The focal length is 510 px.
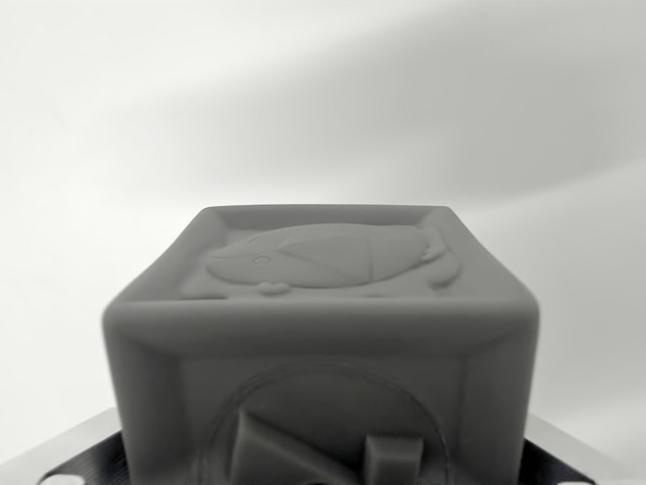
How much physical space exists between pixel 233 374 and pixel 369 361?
19 mm

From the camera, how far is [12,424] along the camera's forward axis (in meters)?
0.270

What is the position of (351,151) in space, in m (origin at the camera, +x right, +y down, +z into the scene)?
(0.009, -0.041, 0.227)

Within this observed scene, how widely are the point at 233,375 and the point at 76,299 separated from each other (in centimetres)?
21.1

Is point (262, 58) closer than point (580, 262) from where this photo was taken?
Yes

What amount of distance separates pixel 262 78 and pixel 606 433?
24.5cm

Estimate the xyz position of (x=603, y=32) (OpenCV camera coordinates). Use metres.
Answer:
(0.112, -0.087, 0.212)

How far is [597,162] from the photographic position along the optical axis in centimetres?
22.7

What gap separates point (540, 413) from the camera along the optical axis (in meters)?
0.264

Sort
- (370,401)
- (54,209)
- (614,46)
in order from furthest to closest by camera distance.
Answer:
1. (54,209)
2. (614,46)
3. (370,401)

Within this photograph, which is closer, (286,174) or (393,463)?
(393,463)

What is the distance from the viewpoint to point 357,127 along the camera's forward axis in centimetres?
22.4

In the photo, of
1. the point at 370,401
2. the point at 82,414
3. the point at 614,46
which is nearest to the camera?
the point at 370,401

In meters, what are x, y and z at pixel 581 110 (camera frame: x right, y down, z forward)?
(0.108, -0.057, 0.221)

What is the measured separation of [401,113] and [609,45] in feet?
0.292

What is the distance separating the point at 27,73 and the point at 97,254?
0.273 ft

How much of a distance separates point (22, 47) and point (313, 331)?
218 mm

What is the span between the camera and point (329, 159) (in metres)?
0.228

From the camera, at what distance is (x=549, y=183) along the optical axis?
230 millimetres

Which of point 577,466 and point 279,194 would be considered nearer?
point 577,466

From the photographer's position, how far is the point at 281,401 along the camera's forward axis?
7.1cm

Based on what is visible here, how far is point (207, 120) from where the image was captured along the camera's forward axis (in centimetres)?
22.4

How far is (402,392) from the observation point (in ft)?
0.234
